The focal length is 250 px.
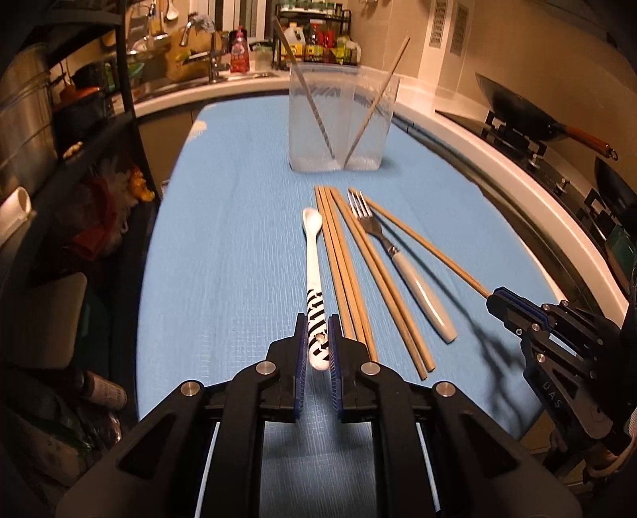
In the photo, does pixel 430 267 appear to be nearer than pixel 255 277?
No

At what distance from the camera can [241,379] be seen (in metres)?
0.07

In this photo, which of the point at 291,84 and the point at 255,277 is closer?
the point at 255,277

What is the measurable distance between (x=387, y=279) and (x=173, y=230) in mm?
233

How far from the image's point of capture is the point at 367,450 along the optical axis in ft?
0.40

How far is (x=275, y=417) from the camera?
63 millimetres

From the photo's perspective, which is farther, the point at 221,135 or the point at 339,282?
the point at 221,135

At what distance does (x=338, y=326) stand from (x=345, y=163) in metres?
0.30

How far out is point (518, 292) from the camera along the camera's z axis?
218mm

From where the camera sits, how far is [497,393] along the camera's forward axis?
14.3cm

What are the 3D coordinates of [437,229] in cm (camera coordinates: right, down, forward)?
(14.4, -3.6, 27.3)

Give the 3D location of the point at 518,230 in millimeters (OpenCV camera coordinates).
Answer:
(380, -55, 351)

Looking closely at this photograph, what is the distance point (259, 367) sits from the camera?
0.08m

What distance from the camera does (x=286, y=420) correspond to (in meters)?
0.06

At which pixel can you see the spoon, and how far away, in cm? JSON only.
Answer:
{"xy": [313, 255], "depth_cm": 22.1}

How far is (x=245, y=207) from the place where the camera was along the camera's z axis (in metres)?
0.27

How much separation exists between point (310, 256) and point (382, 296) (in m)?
0.07

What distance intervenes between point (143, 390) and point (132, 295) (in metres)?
0.53
